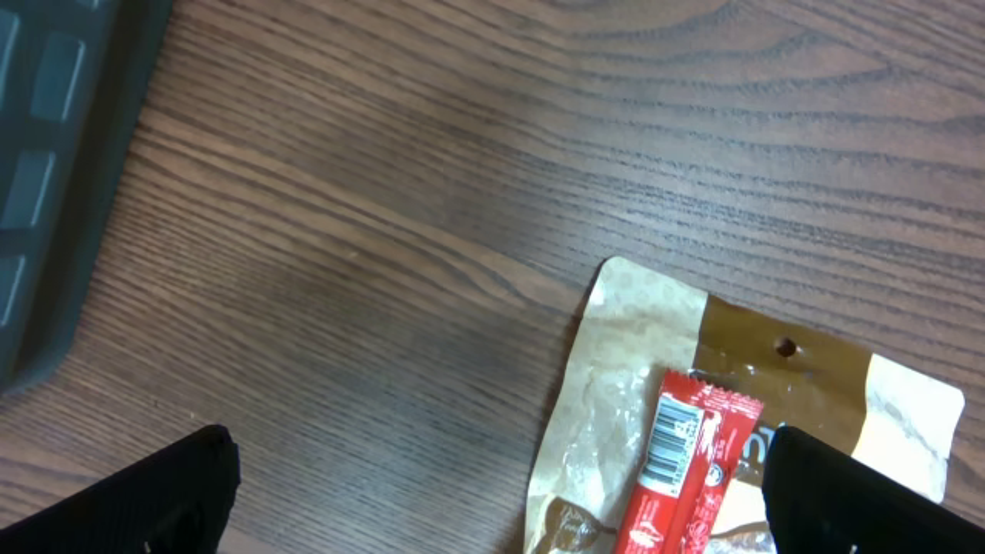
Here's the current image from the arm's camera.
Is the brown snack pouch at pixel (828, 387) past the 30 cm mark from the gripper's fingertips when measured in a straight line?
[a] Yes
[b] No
b
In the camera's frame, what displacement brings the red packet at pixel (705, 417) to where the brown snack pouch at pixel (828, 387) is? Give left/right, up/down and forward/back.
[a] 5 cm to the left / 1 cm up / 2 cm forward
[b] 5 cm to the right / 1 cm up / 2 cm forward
b
